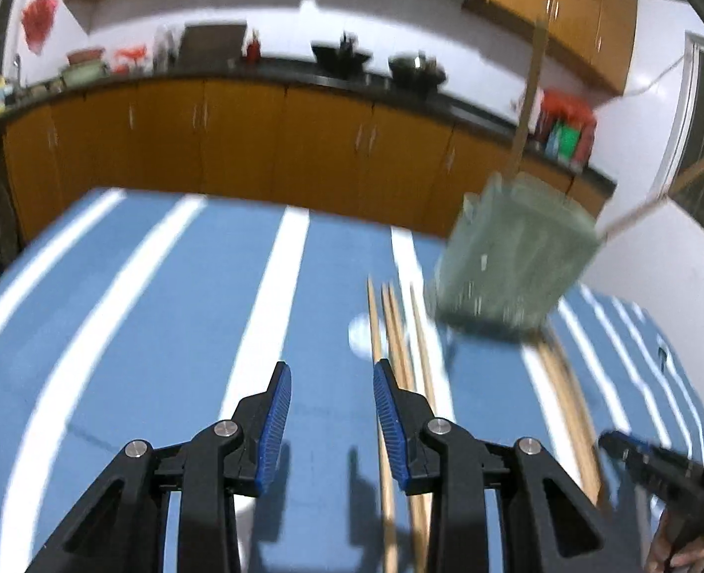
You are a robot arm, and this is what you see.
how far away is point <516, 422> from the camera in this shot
about 21.5 cm
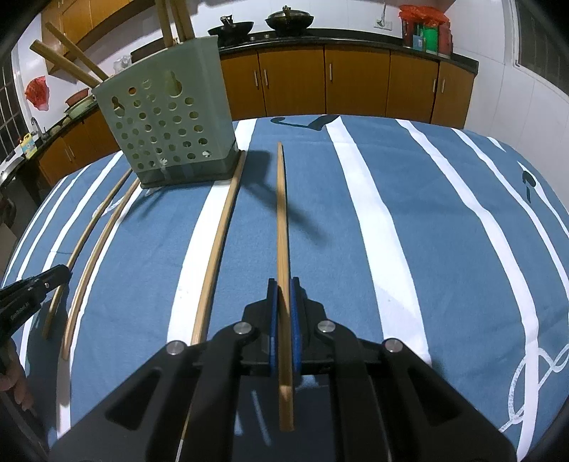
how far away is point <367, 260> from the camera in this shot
about 14.1 cm
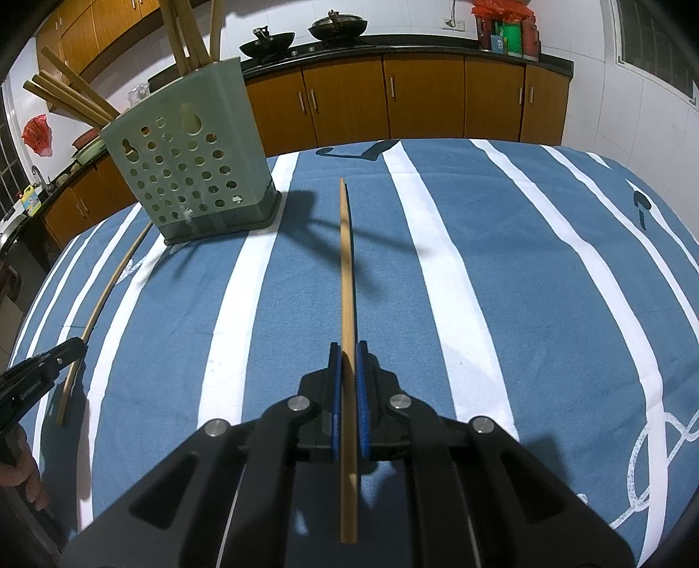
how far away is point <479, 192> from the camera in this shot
about 22.0 cm
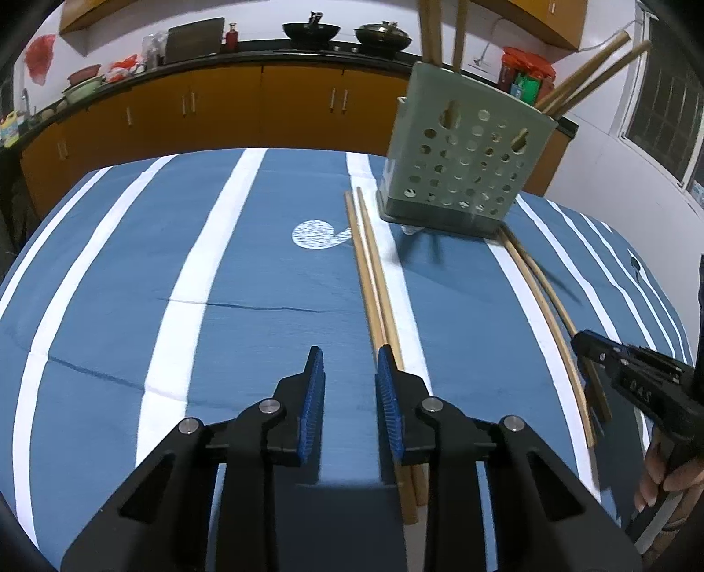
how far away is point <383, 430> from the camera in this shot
about 12.2 cm
